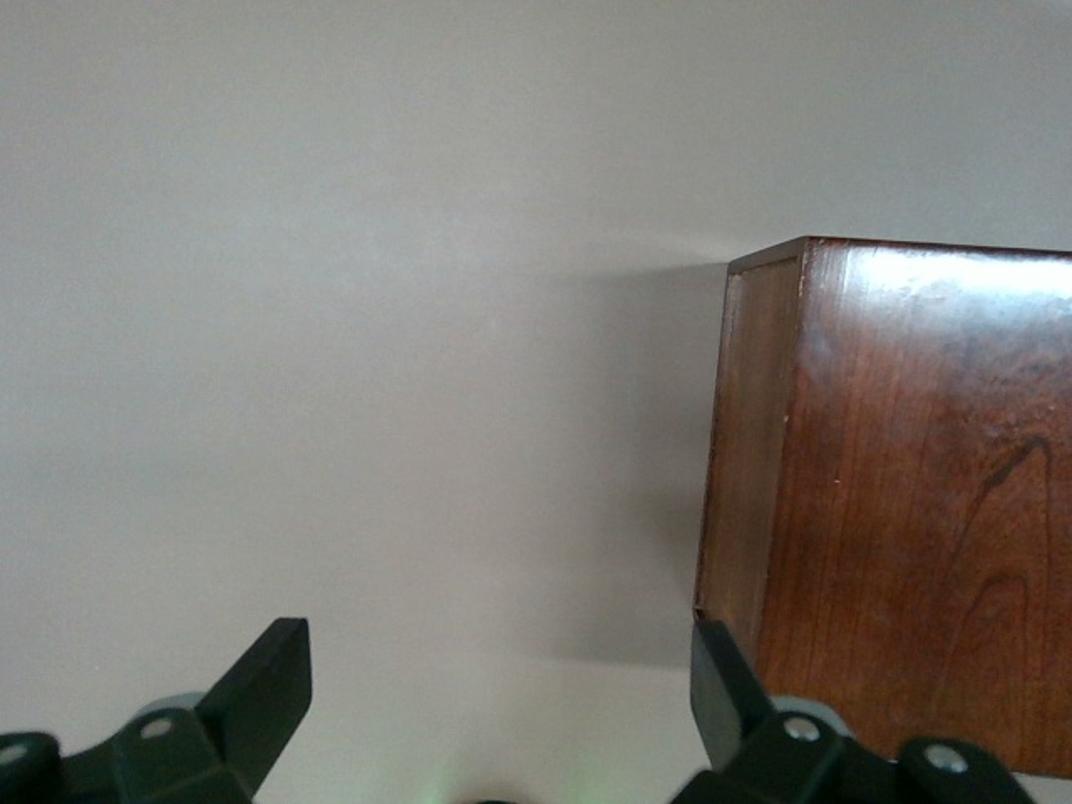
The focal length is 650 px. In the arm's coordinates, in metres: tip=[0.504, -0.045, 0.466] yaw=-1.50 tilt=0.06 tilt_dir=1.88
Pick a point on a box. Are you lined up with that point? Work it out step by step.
Box: pixel (905, 505)
Going straight down, the gripper lands at: (561, 423)
Error right in the picture ≈ 0.226 m
Error up in the picture ≈ -0.030 m
Picture right, in the arm's axes = (cos(yaw), sin(yaw)) = (cos(-1.50), sin(-1.50)) = (0.071, -0.997)
Picture up, in the arm's axes = (-sin(yaw), cos(yaw)) = (0.997, 0.071)
Move = error right × picture right + error up × picture up = 0.226 × (0.071, -0.997) + (-0.030) × (0.997, 0.071) = (-0.014, -0.227) m
Target = tip + move = (0.504, -0.045) + (-0.014, -0.227) = (0.490, -0.272) m
Length of the move = √((-0.014)² + (-0.227)²) = 0.227 m
Lined up (within 0.02 m)? 0.227 ≥ 0.02, so no
